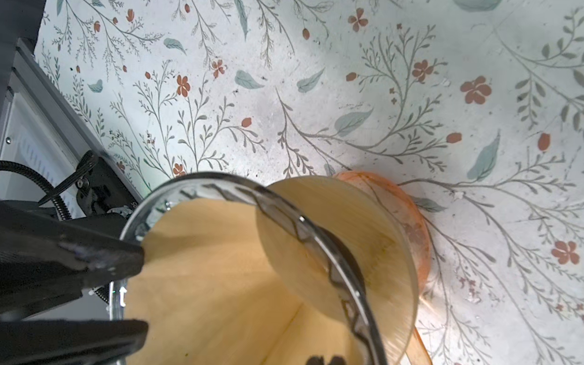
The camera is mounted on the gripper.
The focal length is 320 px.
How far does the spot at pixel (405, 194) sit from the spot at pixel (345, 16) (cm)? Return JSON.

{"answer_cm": 12.6}

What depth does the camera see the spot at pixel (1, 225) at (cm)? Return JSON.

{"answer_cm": 9.0}

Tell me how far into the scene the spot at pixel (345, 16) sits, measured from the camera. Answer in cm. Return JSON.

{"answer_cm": 22.8}

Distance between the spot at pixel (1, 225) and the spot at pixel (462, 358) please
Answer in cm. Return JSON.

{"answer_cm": 24.6}

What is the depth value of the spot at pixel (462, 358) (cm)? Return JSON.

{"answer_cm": 20.3}

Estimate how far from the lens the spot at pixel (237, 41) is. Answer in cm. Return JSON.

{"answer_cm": 28.1}

